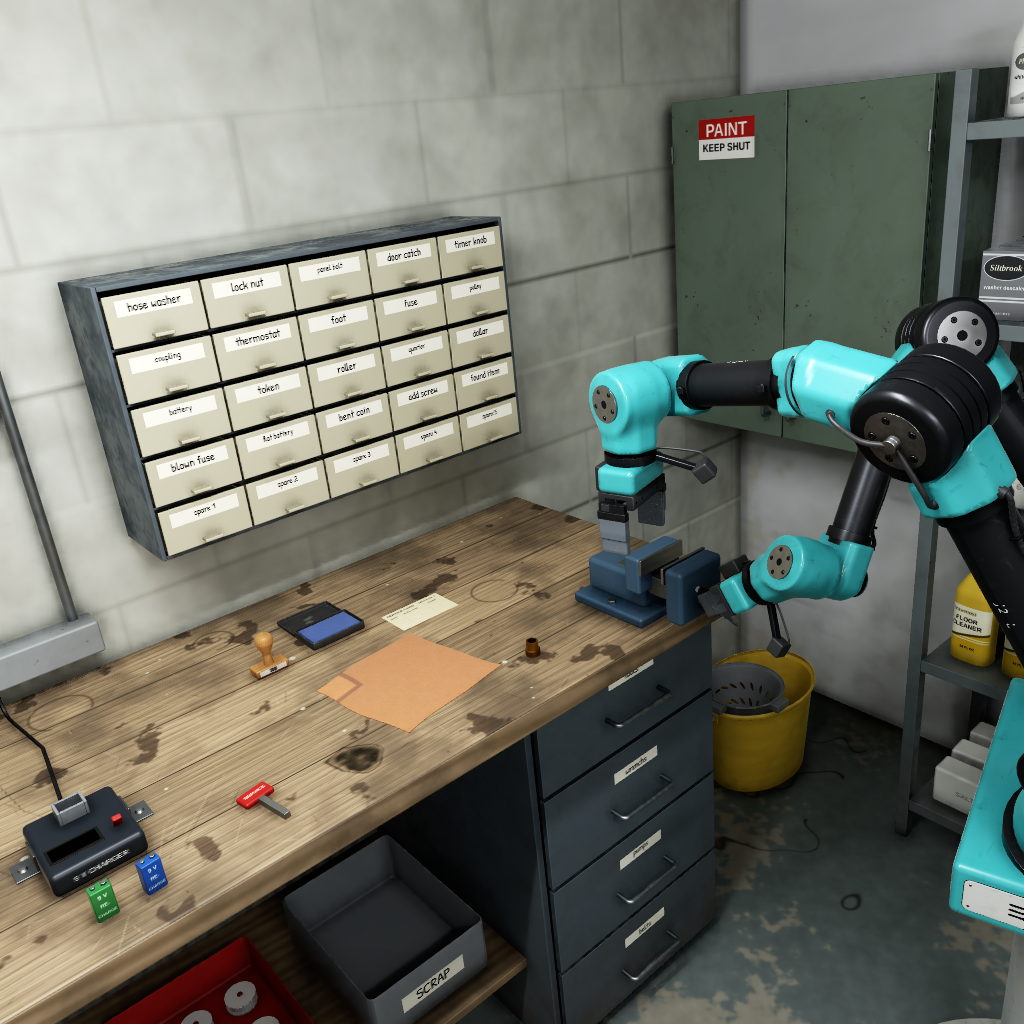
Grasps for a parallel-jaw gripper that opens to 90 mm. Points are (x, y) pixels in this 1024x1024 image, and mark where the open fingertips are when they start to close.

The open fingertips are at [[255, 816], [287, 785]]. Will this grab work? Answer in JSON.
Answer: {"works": true}

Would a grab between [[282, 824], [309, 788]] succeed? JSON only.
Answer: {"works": false, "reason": "off_balance"}

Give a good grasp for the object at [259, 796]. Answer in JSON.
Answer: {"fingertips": [[239, 815], [279, 799]]}

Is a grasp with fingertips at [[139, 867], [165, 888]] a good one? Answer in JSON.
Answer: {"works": true}

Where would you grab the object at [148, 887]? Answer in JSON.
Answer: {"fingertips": [[132, 887], [170, 866]]}

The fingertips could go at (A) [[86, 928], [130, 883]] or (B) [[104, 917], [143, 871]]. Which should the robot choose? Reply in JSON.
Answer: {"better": "A", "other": "slips"}

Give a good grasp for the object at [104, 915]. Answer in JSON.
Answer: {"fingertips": [[83, 906], [125, 902]]}

